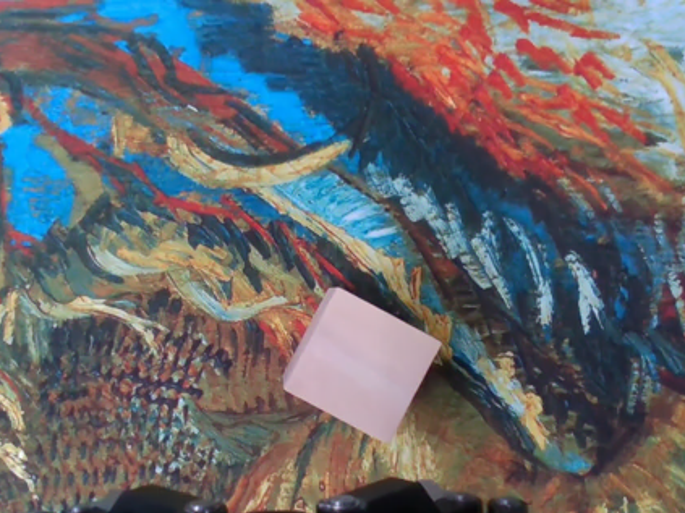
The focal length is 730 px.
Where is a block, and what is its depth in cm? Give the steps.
Pixel: (365, 355)
Edge pixels: (305, 335), (414, 392)
Apparent size = √((414 − 305)² + (392 − 335)²) = 123 px
True size ≈ 6.1 cm
Depth = focal length × true size / apparent size = 730 × 6.1 / 123 = 36.2 cm
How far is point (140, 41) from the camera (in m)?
0.416
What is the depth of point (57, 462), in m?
0.415
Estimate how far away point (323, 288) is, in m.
0.418
